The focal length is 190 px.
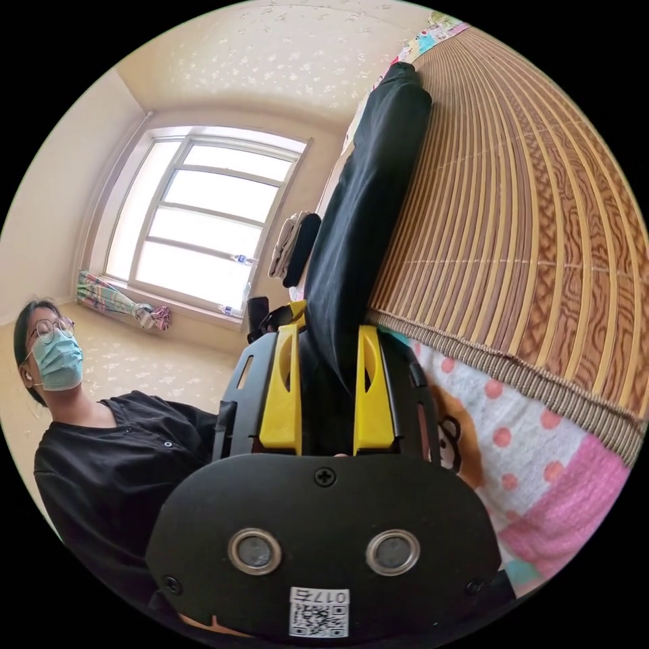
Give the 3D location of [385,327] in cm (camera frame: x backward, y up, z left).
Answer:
(-16.7, 0.4, -5.8)

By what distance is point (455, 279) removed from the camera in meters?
0.107

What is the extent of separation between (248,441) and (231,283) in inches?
85.71

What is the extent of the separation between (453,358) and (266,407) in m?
0.106

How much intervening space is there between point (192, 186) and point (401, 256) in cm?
269.4

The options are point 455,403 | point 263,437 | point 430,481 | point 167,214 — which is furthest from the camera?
point 167,214

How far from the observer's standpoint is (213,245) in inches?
70.89

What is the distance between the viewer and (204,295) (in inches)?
74.45

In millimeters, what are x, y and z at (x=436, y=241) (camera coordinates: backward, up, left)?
(-129, 73, -94)

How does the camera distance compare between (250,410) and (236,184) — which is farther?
(236,184)

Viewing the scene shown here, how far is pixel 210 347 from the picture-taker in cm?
192.0

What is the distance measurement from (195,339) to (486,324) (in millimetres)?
2339

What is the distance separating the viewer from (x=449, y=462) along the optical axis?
93mm

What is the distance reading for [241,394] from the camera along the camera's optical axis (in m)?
0.075

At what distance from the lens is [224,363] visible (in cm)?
177.9

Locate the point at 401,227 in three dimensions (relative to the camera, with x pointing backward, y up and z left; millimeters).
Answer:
(-179, 114, -88)

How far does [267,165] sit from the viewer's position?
5.423 ft

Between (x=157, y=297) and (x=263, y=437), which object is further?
(x=157, y=297)

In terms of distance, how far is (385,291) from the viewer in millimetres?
180

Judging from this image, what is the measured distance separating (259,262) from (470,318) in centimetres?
198.8

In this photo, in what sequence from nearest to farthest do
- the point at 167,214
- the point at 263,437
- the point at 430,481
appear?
1. the point at 430,481
2. the point at 263,437
3. the point at 167,214

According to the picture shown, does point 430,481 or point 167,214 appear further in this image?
point 167,214

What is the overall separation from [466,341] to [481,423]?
1.83 inches
